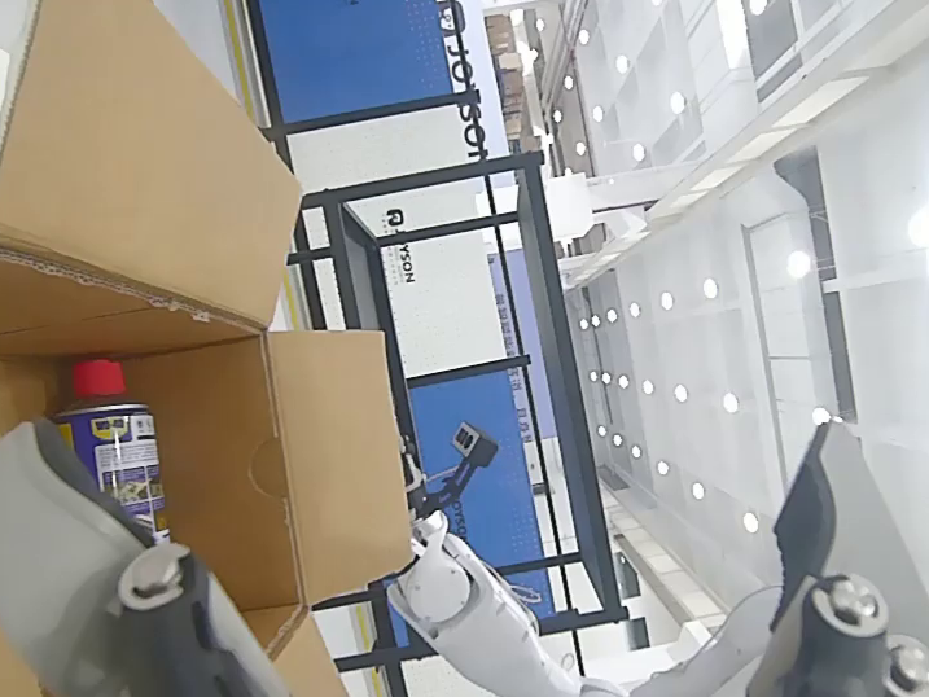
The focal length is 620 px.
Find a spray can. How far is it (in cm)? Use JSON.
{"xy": [108, 429], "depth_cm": 42.6}
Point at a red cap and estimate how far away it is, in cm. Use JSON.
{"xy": [90, 376], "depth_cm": 43.2}
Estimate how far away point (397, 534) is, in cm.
57.6
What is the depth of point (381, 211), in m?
3.314
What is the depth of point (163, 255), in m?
0.305
